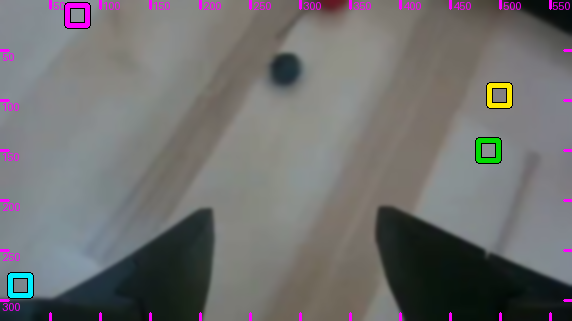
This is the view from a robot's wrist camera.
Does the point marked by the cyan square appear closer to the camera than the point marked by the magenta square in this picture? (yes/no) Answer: yes
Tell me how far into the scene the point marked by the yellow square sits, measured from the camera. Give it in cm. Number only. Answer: 18.7
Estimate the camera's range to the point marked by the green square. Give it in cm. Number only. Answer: 17.9
